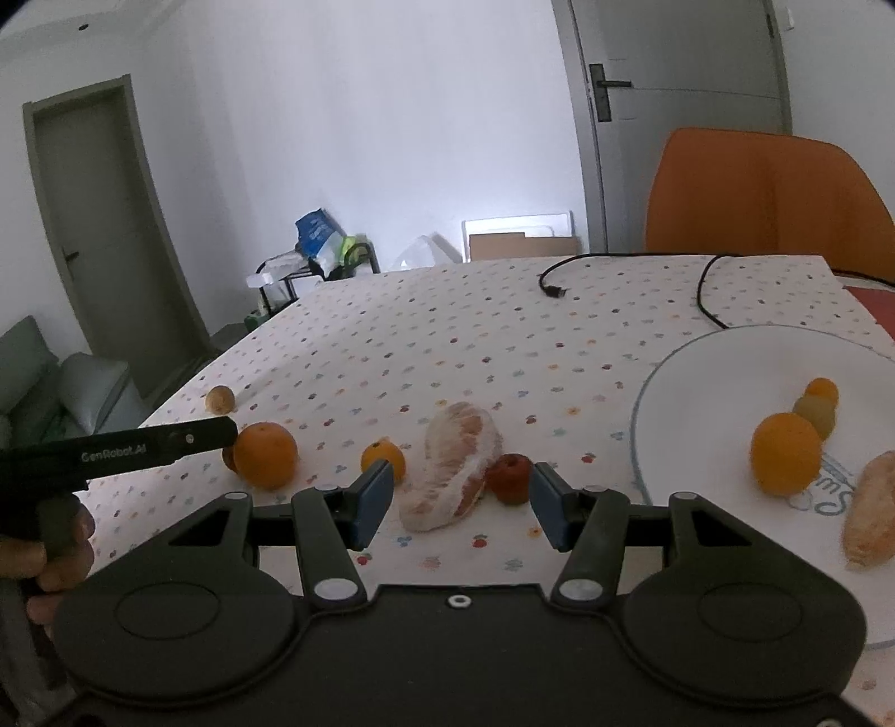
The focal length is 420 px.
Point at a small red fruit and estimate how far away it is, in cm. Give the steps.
Pixel: (509, 478)
Edge pixels: (505, 505), (510, 453)
Apparent size = √((510 − 505)² + (505 − 453)²) = 52 px
Real size ≈ 2.5 cm
Depth = focal length × real size ÷ apparent size = 420 × 2.5 ÷ 52 = 20.2 cm
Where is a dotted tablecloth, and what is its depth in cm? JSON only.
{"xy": [448, 336], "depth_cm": 36.3}
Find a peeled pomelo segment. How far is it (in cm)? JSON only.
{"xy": [453, 465], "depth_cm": 20.8}
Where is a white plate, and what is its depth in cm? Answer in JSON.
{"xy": [700, 381], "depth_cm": 20.2}
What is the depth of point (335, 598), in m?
0.06
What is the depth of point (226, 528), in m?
0.07
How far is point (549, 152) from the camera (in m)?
1.46
